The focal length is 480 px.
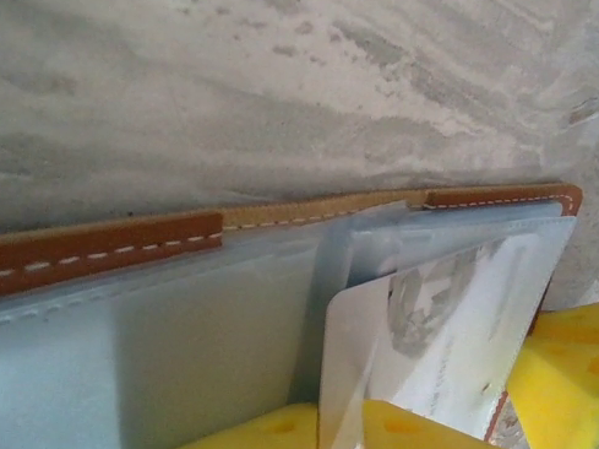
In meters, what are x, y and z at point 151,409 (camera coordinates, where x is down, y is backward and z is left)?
(0.026, -0.068, 0.021)

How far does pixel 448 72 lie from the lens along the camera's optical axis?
8.3cm

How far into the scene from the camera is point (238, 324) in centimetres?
7.2

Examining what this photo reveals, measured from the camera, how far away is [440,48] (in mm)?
80

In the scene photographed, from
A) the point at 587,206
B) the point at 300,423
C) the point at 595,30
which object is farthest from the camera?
the point at 587,206

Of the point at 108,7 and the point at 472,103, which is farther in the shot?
the point at 472,103

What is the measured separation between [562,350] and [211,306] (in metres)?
0.099

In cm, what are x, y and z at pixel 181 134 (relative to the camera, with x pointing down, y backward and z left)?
(-1.1, -6.3, 1.5)

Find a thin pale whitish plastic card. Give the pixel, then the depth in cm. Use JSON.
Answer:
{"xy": [349, 357], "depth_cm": 8.2}

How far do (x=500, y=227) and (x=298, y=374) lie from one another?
51mm

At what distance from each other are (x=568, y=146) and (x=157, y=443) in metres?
0.110

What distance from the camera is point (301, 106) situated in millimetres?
70

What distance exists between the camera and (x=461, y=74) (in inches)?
3.35

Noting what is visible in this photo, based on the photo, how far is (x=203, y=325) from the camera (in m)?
0.068

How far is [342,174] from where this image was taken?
7.9cm

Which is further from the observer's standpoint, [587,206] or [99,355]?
[587,206]

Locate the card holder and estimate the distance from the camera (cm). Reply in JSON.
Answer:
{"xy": [80, 253], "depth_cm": 5.7}

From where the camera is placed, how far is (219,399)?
0.075 m
